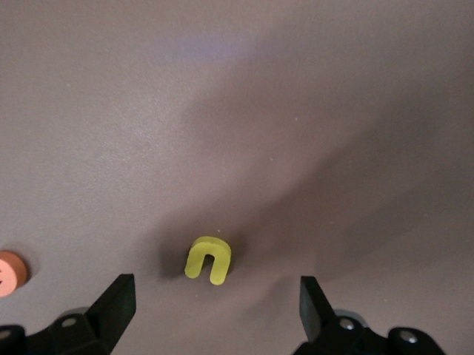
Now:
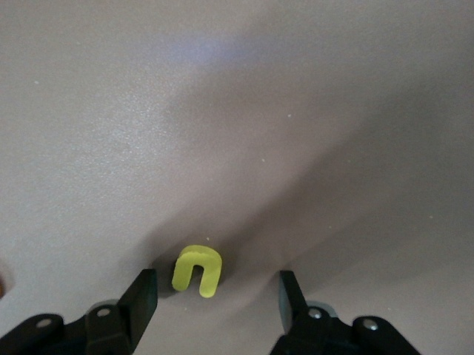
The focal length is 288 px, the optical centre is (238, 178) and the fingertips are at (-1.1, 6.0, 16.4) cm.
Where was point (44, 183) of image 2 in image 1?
[71, 176]
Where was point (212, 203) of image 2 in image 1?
[223, 197]
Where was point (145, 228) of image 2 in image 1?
[161, 219]
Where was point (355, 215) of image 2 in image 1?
[356, 212]
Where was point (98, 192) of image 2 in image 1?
[119, 186]
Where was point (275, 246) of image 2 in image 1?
[282, 238]
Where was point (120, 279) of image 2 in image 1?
[137, 266]
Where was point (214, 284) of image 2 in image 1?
[224, 272]
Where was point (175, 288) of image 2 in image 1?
[188, 276]
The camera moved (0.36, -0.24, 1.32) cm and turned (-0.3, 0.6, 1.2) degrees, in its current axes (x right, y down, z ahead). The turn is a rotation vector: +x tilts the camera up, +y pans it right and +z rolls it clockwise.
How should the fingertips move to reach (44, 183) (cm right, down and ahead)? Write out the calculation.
Match in image 1: (71, 176)
Lens distortion: small
With the camera's turn undone = (71, 176) rotated by (0.3, -0.6, -1.2) degrees = (67, 178)
Disparity in x = 67 - 44 = 23 px
Pixels from centre = 67 - 238 = -171 px
Depth = (focal length * move right - pixels from centre * move ahead) / disparity = (288 * 0.36 - (-171) * 1.32) / 23 = (103.68 - (-225.72)) / 23 = 329.4 / 23 = 14.3 cm
Right of the camera: about -9.8 cm
Down from the camera: about 0.3 cm
From the fingertips = (right, down, depth) - fingertips = (-9.8, 0.3, 14.3) - (-1.1, 6.0, 16.4) = (-8.7, -5.7, -2.1) cm
If I closed now, would that point be between the fingertips? no
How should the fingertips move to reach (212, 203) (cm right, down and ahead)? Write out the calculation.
Match in image 1: (223, 197)
Lens distortion: small
With the camera's turn undone = (223, 197) rotated by (0.3, -0.6, -1.2) degrees = (220, 196)
Disparity in x = 220 - 212 = 8 px, too small to triangulate
Depth by eye: about 14.5 cm
Right of the camera = (x - centre x) * depth / focal length = (212 - 238) * 14.5 / 288 = -1.3 cm
Down from the camera = (y - centre y) * depth / focal length = (203 - 178) * 14.5 / 288 = 1.3 cm
From the fingertips = (right, down, depth) - fingertips = (-1.3, 1.3, 14.5) - (-1.1, 6.0, 16.4) = (-0.2, -4.7, -1.9) cm
If I closed now, would that point be between the fingertips? no
